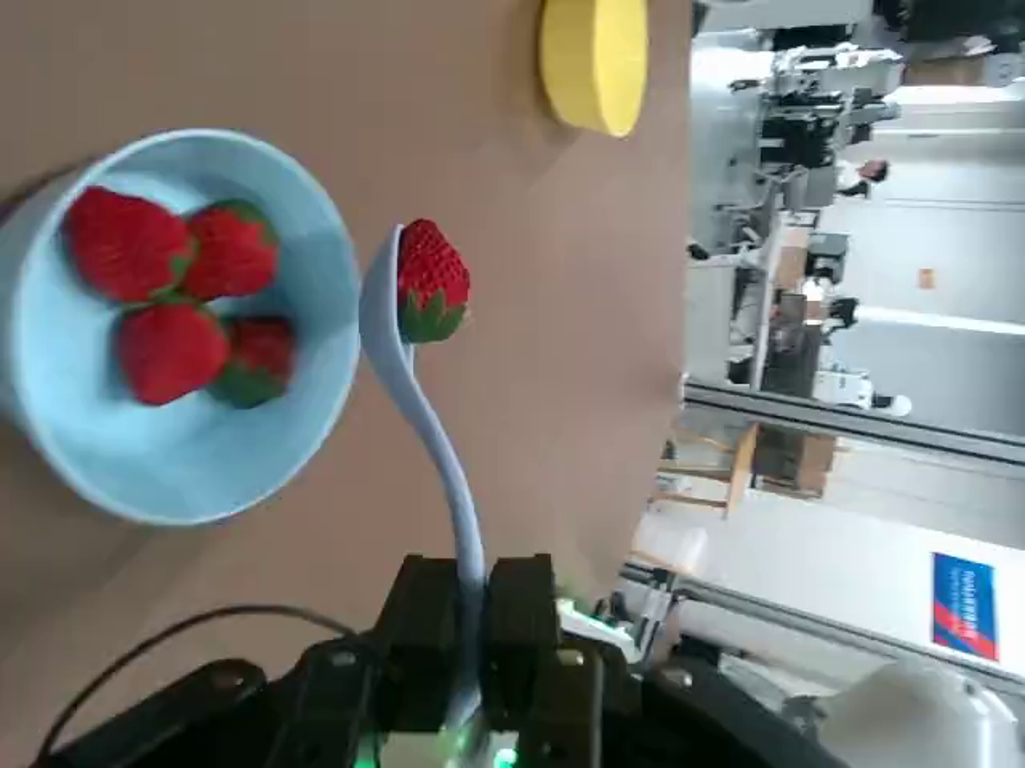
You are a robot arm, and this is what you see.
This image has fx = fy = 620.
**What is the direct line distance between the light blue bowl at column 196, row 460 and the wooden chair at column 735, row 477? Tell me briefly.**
About 2952 mm.

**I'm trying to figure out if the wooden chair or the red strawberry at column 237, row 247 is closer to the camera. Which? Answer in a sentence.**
It's the red strawberry.

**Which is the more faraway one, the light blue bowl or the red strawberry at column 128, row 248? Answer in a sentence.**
The light blue bowl sits farther back.

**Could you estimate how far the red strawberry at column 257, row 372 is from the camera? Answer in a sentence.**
That's 220 mm.

